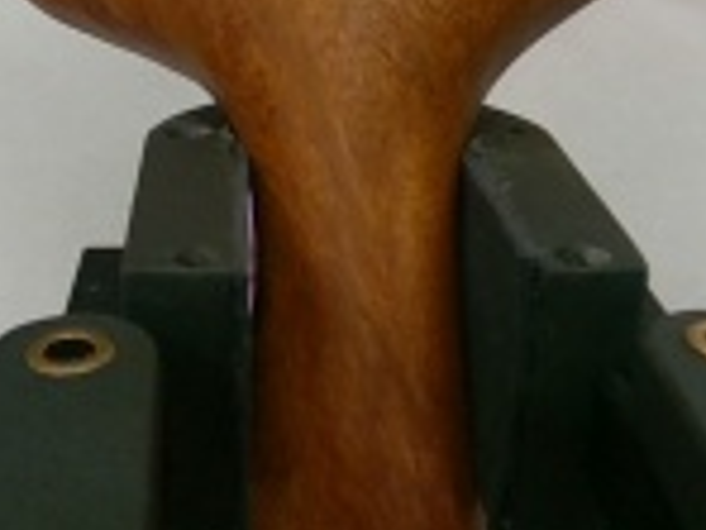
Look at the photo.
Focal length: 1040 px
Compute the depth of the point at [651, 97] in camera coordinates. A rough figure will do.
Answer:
0.22 m
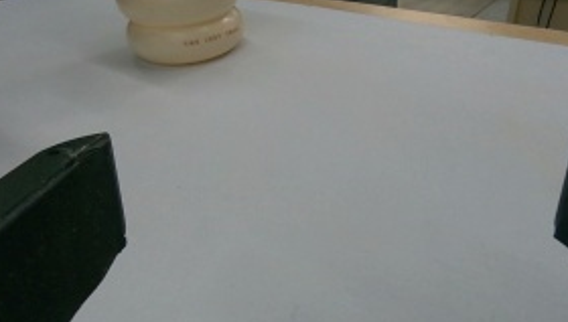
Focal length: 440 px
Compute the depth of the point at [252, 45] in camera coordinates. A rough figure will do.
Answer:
0.41 m
